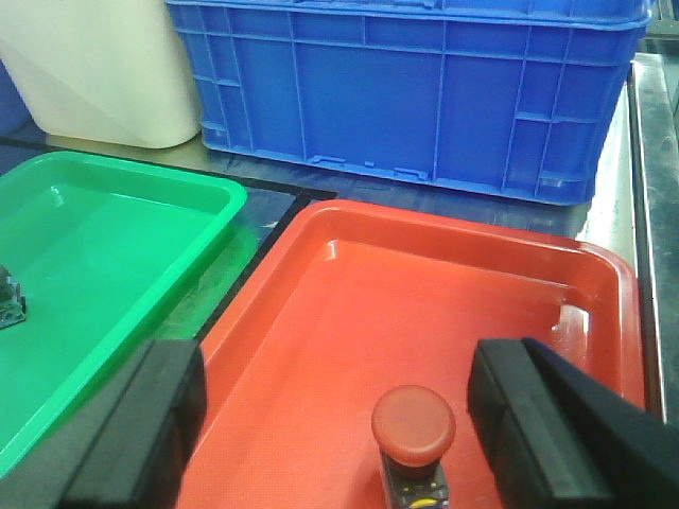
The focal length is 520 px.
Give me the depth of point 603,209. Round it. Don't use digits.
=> forty-seven centimetres
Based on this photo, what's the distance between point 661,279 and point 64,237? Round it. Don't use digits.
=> fifty centimetres
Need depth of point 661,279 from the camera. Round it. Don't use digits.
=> thirty-seven centimetres
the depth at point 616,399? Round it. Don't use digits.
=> eight centimetres
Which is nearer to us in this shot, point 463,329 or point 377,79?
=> point 463,329
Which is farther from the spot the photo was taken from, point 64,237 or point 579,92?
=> point 64,237
